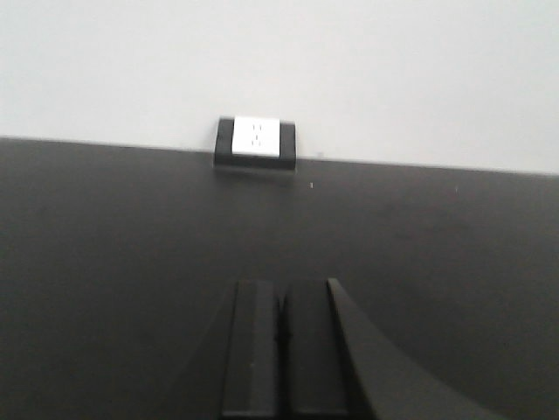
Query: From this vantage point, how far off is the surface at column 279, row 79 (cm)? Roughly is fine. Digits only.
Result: 81
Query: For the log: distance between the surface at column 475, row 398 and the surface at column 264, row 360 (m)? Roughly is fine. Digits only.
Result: 0.32
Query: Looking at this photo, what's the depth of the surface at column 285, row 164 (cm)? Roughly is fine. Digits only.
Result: 78
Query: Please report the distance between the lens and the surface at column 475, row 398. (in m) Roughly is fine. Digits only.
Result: 0.34
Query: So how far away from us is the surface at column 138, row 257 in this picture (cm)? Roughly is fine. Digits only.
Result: 48
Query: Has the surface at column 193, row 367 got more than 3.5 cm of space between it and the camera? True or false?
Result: True
